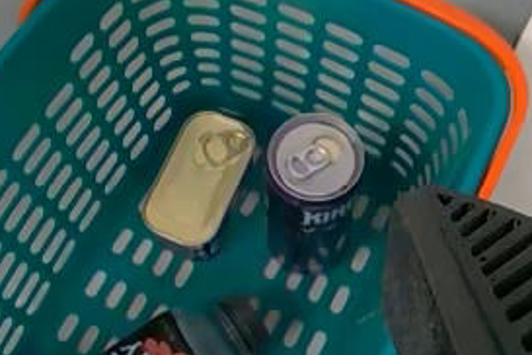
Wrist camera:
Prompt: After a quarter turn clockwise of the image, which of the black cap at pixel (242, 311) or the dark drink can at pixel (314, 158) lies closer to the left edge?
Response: the black cap

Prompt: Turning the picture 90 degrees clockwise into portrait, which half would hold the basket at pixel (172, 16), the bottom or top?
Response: top

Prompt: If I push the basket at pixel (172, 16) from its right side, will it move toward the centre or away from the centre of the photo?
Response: away from the centre

